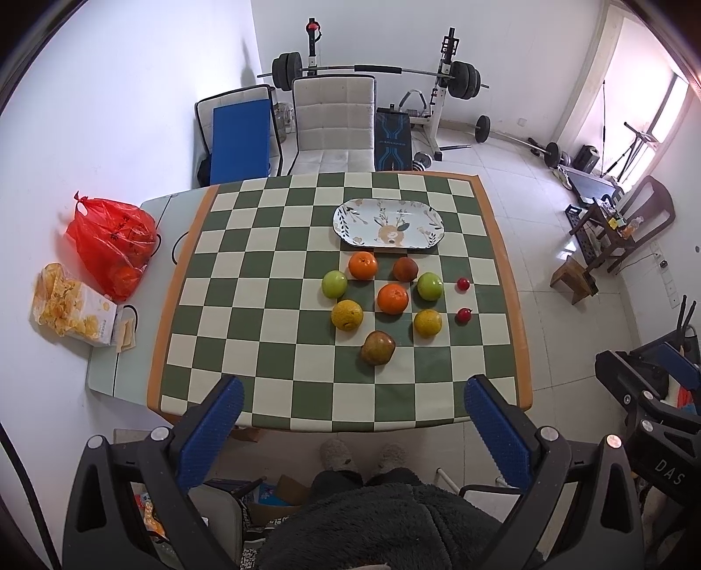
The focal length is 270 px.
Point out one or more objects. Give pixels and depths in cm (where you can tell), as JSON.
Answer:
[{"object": "brownish apple", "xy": [378, 347], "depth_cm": 47.7}, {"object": "red bag", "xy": [111, 245]}, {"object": "table", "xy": [271, 350], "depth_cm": 53.0}, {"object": "empty patterned plate", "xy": [389, 224], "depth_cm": 65.9}]

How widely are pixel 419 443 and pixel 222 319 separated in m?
0.99

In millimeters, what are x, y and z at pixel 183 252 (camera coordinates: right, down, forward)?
(-471, -126, 635)

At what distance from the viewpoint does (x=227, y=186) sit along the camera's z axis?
74.0 centimetres

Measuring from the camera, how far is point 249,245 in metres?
0.64

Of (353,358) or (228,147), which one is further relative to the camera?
(228,147)

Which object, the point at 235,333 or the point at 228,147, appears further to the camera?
the point at 228,147

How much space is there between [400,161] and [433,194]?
1.12 metres

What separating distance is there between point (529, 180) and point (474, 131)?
2.510 ft

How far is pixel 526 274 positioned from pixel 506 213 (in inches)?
20.61

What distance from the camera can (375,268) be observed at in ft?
1.89

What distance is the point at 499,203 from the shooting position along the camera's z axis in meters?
1.72

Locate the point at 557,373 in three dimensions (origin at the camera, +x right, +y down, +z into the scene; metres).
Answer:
(1.190, 0.442, 1.182)

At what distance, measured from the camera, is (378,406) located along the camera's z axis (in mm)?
486

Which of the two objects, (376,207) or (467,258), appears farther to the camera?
(376,207)

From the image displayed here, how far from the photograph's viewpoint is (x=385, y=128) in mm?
1756

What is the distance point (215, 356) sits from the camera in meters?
0.52

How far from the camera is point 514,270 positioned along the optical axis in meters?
1.47
